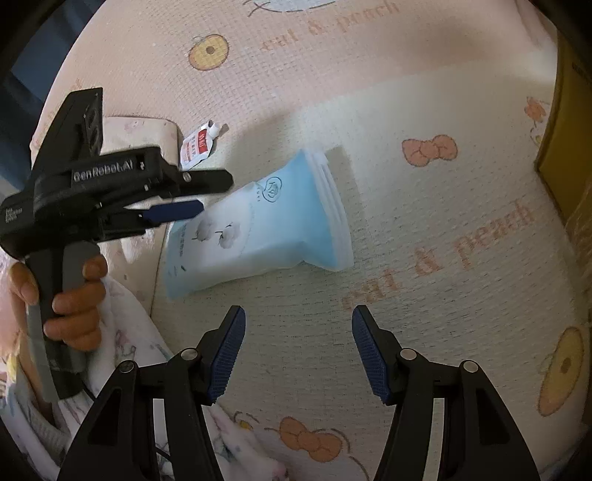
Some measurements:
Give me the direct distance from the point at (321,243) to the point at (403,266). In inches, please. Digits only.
2.1
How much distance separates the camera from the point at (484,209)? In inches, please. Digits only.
4.3
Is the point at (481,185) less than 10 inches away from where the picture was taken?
yep
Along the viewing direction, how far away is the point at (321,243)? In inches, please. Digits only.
5.5
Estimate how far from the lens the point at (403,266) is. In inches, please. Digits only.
4.9
